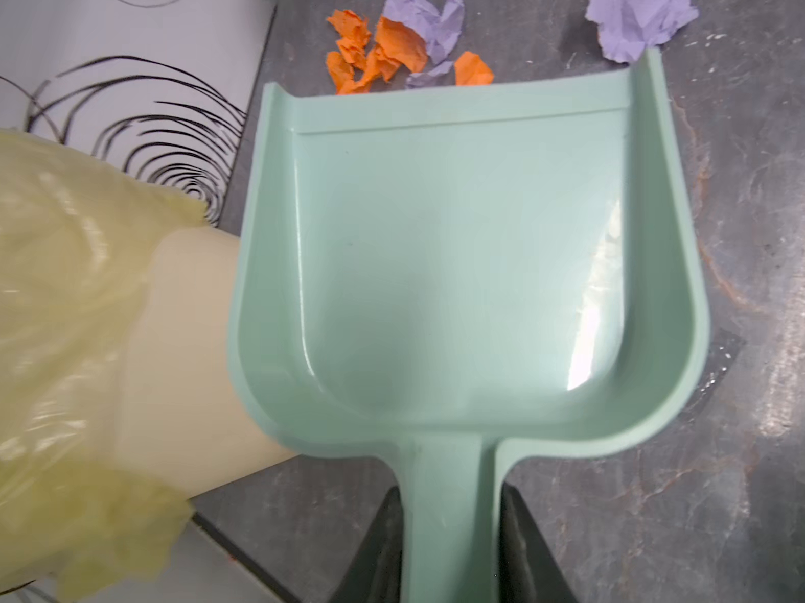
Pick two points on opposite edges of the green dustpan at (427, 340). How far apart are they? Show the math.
True size ≈ 13.6 cm
Endpoints: (229, 359), (708, 315)
Size in pixels = √((708 − 229)² + (359 − 315)²) = 481 px
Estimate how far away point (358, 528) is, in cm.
35.7
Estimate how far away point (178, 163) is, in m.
0.490
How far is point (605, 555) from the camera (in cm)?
26.8
